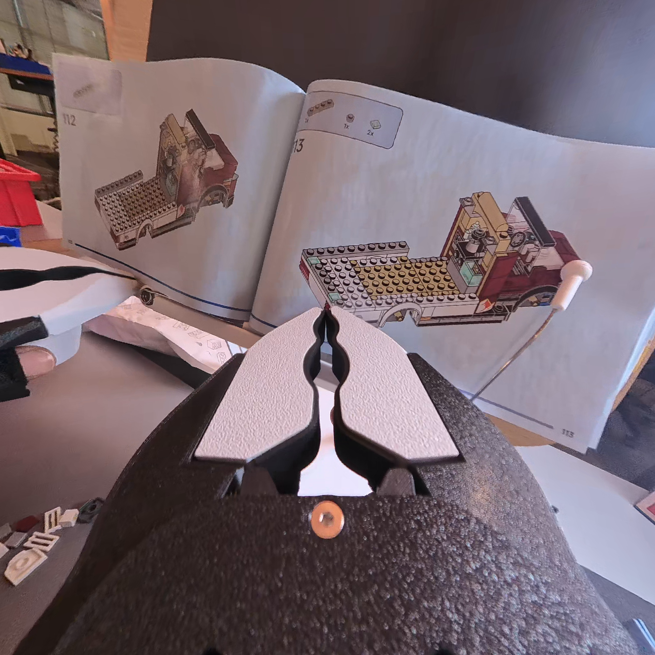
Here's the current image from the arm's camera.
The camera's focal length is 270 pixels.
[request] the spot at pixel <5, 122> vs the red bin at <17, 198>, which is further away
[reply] Probably the spot at pixel <5, 122>.
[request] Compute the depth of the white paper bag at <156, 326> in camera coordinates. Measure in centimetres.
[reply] It's 32.6 cm away.
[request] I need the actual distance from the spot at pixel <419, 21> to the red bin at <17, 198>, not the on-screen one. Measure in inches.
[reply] Estimated: 31.3 in.
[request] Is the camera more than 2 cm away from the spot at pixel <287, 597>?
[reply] Yes
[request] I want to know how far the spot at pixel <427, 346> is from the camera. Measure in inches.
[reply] Depth: 5.6 in.
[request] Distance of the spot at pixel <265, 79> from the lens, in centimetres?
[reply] Approximately 13.4 cm.
